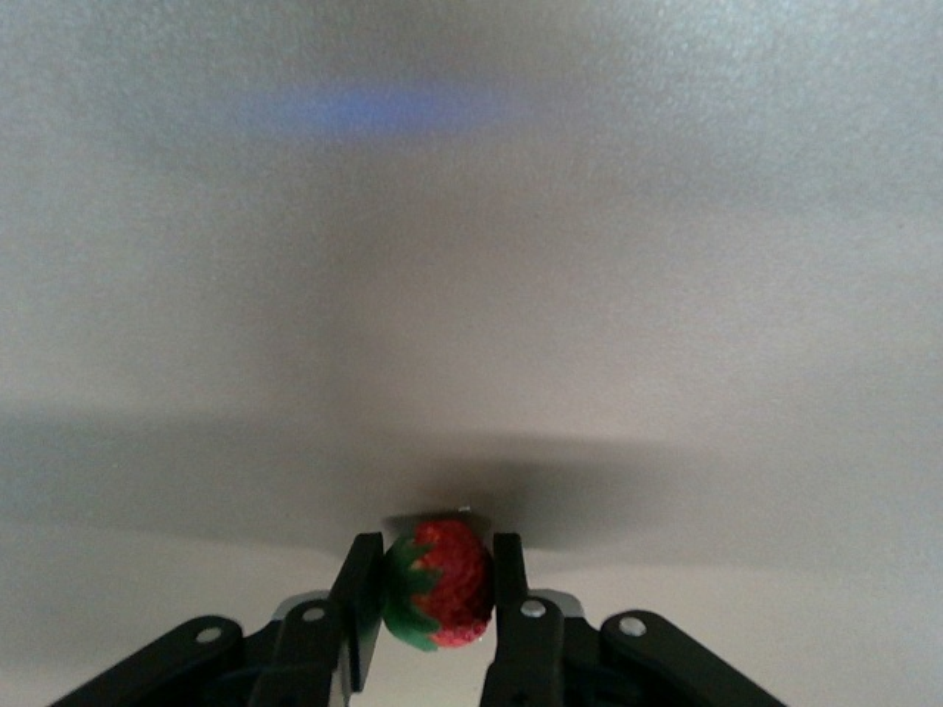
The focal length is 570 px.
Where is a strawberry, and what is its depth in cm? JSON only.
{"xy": [439, 589], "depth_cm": 13.3}
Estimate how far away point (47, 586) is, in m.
0.191
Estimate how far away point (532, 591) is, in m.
0.133
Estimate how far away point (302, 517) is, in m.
0.166
